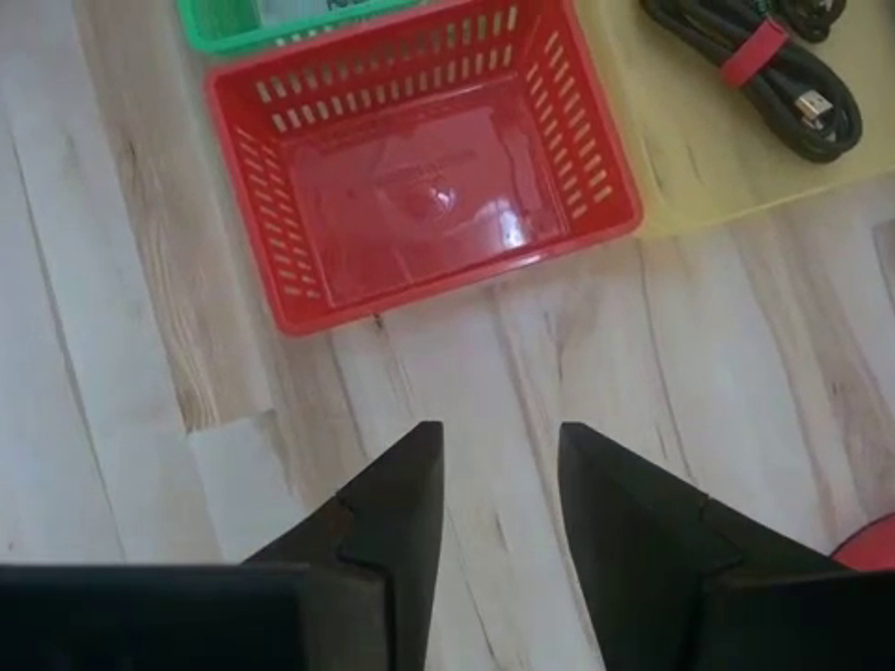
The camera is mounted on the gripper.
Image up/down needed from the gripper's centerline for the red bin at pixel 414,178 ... Up.
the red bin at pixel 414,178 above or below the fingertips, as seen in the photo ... Above.
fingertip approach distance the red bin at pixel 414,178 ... 20.8 centimetres.
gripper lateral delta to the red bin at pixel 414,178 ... 2.7 centimetres left.
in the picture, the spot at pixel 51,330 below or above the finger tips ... Above.
